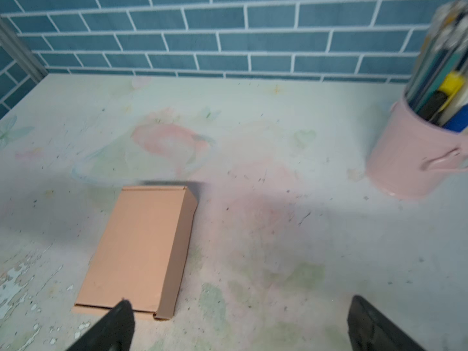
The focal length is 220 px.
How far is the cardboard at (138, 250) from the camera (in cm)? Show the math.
True span: about 11.3 cm
Edge pixels: (99, 242), (185, 261)
Span in the image = sqrt((185 - 99)^2 + (261 - 242)^2) = 88 px
Depth = focal length * true span / span in the image = 220 * 11.3 / 88 = 28.2 cm
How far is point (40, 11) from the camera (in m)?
0.509
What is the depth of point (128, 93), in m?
0.533
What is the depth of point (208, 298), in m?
0.274
